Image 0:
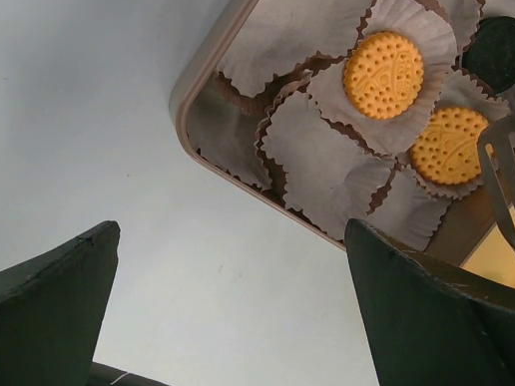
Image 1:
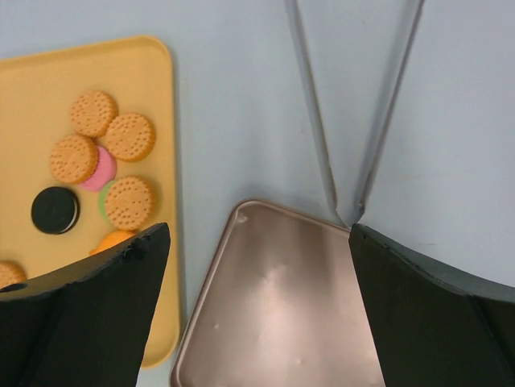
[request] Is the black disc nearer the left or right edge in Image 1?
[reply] left
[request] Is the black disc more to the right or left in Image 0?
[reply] right
